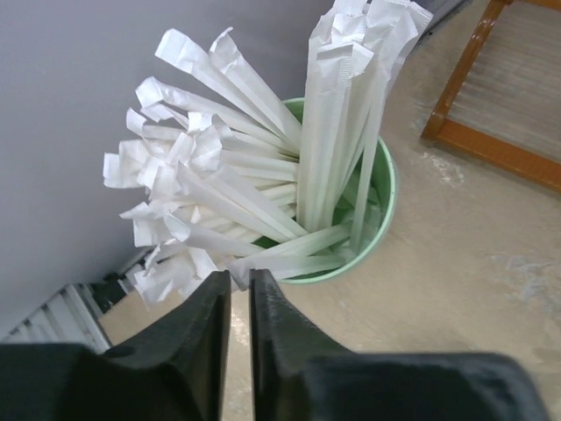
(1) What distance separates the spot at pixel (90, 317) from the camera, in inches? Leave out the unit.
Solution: 15.8
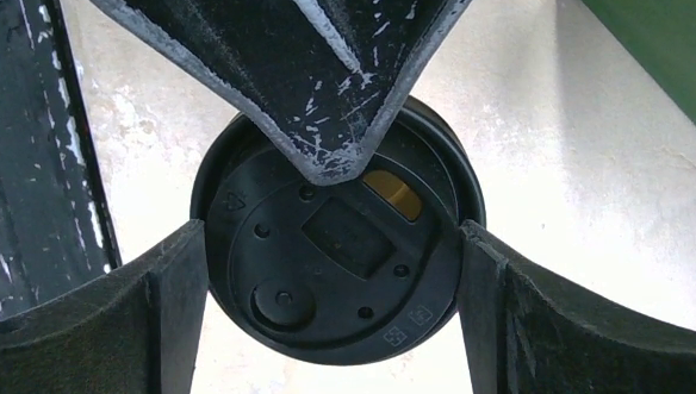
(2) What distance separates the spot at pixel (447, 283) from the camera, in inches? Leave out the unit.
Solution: 5.6
